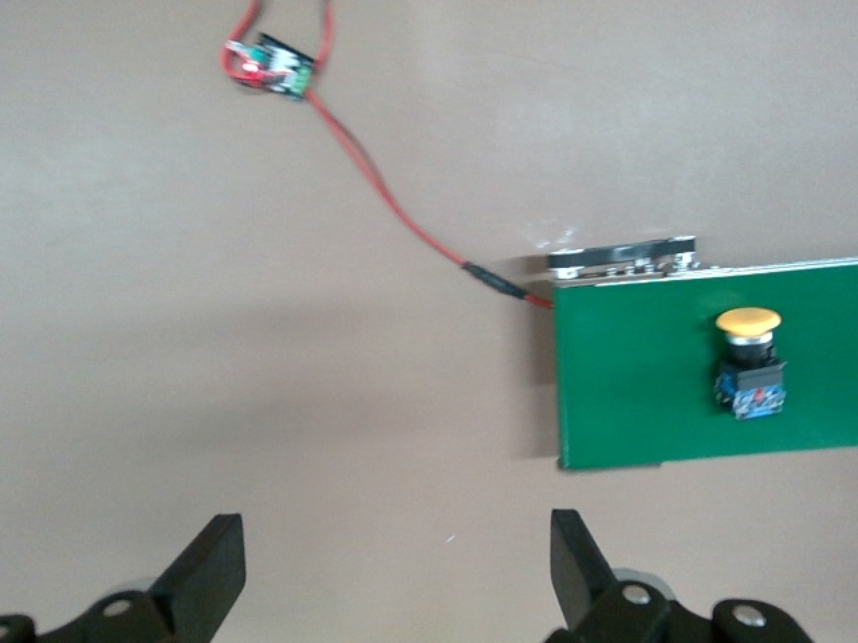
### How far from the tips of my gripper is the small circuit board seen at 272,67?
Around 37.7 cm.

### State the up/down offset of the yellow-capped button seen at 748,361 from the gripper's pointing line in the gripper's frame.
Up: 1.9 cm.

### How far does the camera sit from the yellow-capped button seen at 748,361?
Around 37.8 cm.

### Horizontal alignment with the yellow-capped button seen at 748,361 requires moving which way, left or right?
Right.

